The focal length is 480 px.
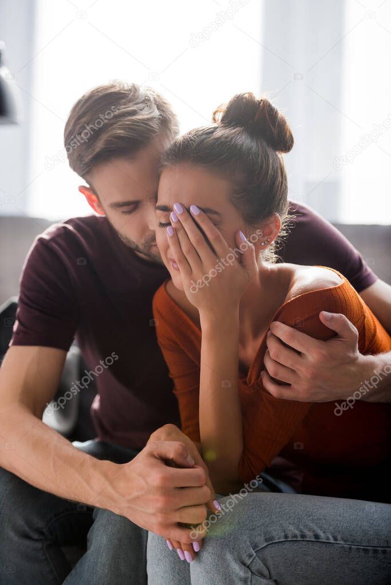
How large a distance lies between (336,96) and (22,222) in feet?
3.65

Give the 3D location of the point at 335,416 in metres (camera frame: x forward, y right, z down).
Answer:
(0.71, 0.21, 0.18)

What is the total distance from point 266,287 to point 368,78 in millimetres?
824

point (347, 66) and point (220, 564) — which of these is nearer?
point (220, 564)

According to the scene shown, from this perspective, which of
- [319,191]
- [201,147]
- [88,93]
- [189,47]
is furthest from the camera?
[319,191]

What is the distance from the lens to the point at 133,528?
0.73 metres

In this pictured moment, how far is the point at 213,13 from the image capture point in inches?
48.2

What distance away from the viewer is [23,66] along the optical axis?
1.58 metres

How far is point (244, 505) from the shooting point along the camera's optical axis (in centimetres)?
62

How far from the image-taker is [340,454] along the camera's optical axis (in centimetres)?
72

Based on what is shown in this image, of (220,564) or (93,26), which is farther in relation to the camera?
(93,26)

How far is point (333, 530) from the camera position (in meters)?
0.58

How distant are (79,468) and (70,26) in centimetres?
126

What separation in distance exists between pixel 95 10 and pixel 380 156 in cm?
91

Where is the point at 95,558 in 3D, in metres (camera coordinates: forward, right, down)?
(0.71, -0.15, 0.39)

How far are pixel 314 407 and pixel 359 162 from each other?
0.85 meters

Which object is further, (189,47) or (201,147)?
(189,47)

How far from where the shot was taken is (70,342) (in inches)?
35.0

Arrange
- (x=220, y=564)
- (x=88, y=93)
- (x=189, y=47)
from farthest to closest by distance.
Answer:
(x=189, y=47) → (x=88, y=93) → (x=220, y=564)

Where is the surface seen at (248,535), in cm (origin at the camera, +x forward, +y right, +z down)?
(58, 6, 30)

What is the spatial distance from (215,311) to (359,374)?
22cm

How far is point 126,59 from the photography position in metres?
1.27

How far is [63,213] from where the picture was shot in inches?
58.4
